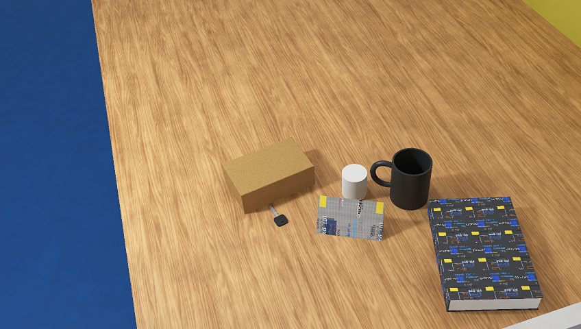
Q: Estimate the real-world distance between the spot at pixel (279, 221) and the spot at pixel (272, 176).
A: 8 cm
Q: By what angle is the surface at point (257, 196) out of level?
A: 90°
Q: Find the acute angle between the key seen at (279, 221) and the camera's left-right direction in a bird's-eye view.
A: 60°
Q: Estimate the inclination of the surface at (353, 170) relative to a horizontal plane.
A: 0°
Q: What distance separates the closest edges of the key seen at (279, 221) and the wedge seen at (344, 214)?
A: 5 cm
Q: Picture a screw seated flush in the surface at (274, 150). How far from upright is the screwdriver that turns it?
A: 0°
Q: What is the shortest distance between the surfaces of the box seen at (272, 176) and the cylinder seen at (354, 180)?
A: 5 cm
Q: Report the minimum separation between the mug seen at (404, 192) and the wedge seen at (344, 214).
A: 5 cm
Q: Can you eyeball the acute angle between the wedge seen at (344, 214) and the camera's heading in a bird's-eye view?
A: 74°
